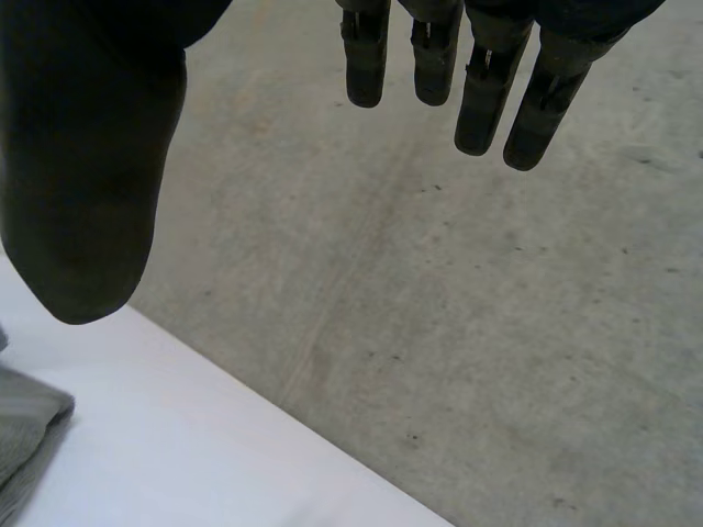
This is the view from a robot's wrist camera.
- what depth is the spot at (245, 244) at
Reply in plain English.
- Along the camera's viewing axis, the spot at (245, 244) is 0.741 m out.
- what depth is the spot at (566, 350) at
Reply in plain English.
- Along the camera's viewing axis, the spot at (566, 350) is 0.577 m out.
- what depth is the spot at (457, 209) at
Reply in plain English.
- Along the camera's viewing axis, the spot at (457, 209) is 0.636 m out.
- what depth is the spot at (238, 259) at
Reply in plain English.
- Along the camera's viewing axis, the spot at (238, 259) is 0.742 m out.
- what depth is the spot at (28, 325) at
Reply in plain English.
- Along the camera's viewing axis, the spot at (28, 325) is 0.613 m out.
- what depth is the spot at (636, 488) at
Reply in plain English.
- Along the camera's viewing axis, the spot at (636, 488) is 0.541 m out.
